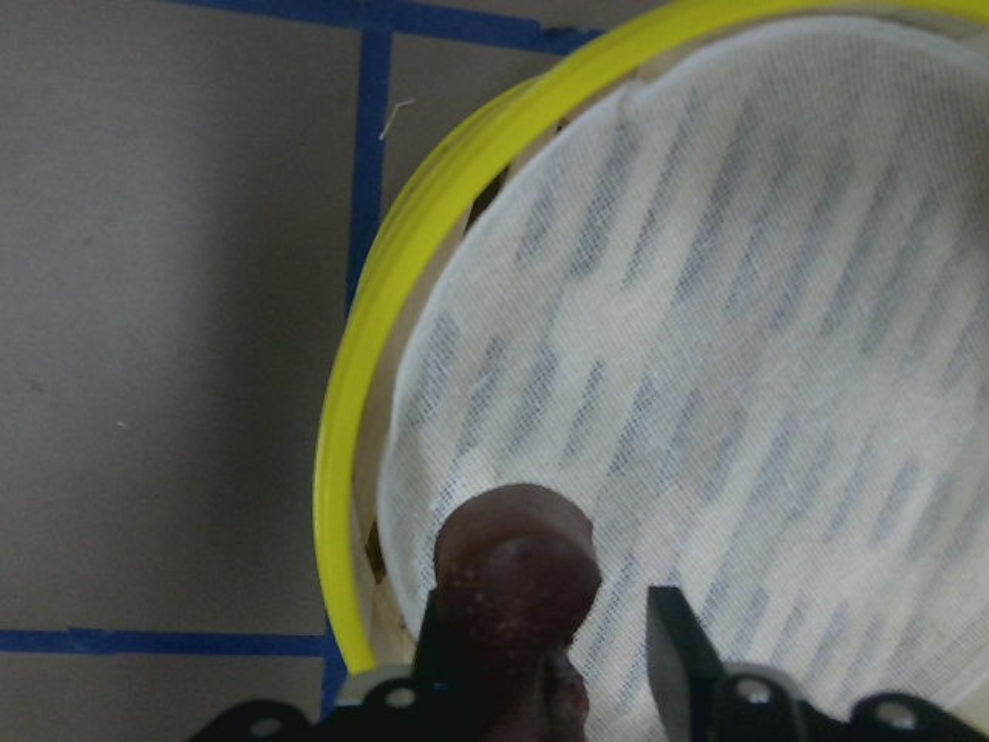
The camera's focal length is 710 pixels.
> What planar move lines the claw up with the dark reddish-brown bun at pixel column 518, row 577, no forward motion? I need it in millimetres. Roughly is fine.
left by 8mm and up by 18mm
